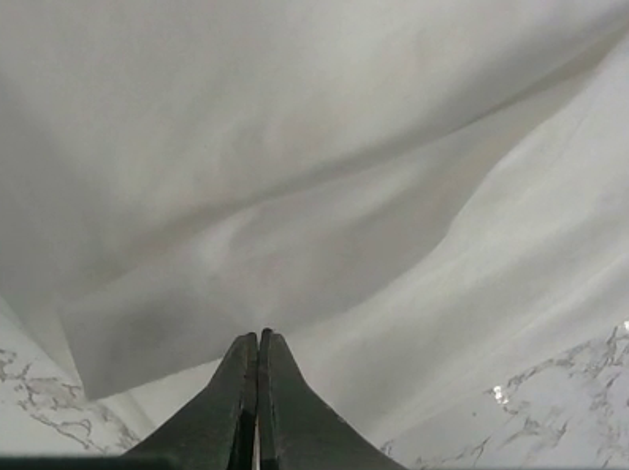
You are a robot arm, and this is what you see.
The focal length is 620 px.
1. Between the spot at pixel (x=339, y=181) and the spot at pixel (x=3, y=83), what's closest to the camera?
spot at pixel (x=3, y=83)
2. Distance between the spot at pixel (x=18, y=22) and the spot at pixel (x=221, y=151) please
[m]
0.053
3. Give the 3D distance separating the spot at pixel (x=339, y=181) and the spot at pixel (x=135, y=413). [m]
0.093
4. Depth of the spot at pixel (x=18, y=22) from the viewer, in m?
0.125
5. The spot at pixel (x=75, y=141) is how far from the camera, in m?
0.140
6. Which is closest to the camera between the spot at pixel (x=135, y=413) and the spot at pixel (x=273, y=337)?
spot at pixel (x=273, y=337)
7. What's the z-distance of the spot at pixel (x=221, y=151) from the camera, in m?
0.153
